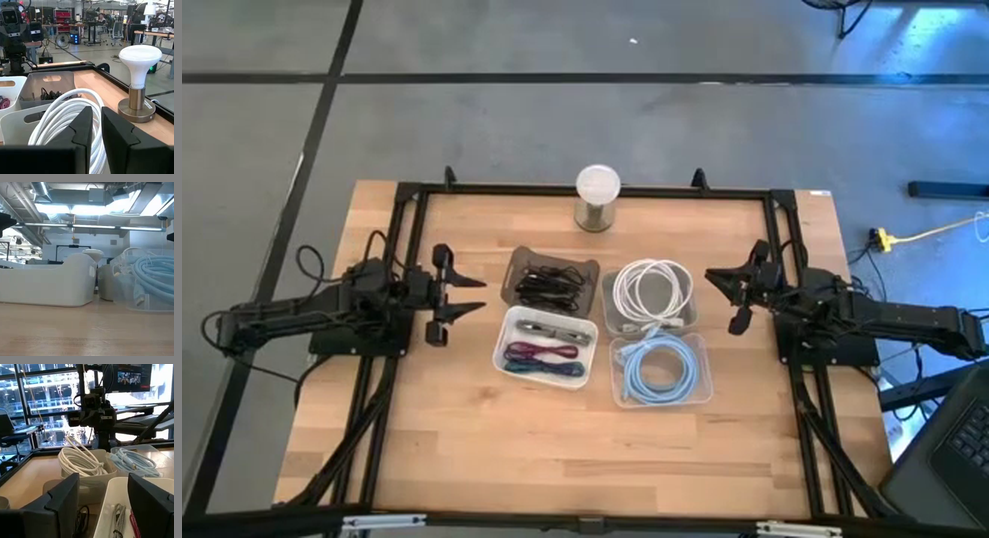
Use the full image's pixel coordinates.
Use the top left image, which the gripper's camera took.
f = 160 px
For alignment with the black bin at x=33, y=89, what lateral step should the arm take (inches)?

left 6.6 in

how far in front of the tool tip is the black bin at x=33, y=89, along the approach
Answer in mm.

365 mm

